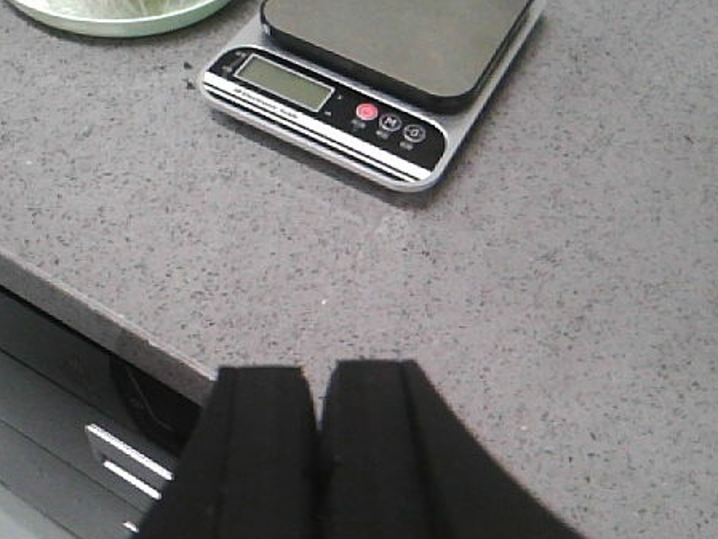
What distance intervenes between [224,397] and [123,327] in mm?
275

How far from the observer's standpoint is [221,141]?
432 millimetres

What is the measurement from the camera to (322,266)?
0.394m

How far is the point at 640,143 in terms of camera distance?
0.471 metres

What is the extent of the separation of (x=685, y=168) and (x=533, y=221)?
4.11 inches

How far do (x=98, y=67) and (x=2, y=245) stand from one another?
0.133 m

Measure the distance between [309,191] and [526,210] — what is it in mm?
118

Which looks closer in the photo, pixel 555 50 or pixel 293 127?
pixel 293 127

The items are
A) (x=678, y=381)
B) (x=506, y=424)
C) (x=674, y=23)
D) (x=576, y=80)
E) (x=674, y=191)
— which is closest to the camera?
(x=506, y=424)

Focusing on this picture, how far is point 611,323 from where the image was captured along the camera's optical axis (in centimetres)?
39.7

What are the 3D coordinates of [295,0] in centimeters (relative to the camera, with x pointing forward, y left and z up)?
(45.3, 3.7, 15.8)

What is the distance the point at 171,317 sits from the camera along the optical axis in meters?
0.367

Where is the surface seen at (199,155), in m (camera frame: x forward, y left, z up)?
(0.424, 0.088, 0.062)

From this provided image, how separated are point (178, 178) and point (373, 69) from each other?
122 millimetres

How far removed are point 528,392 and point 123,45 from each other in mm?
308

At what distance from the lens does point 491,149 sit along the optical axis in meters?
0.453

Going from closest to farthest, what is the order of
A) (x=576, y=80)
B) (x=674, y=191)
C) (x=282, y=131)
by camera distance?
(x=282, y=131)
(x=674, y=191)
(x=576, y=80)

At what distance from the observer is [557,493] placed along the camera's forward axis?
1.136 ft

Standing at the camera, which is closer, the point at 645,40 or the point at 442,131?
the point at 442,131

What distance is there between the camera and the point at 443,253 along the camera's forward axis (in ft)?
1.338

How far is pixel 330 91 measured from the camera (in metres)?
0.432

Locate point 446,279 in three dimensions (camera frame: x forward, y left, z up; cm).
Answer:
(39.9, -4.4, -0.5)

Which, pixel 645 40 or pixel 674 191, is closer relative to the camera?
pixel 674 191
